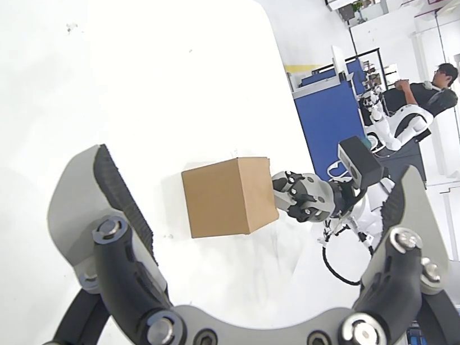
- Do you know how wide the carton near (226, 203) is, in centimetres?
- Somewhere near 10.6 cm.
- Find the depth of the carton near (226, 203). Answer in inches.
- Approximately 11.8 in.
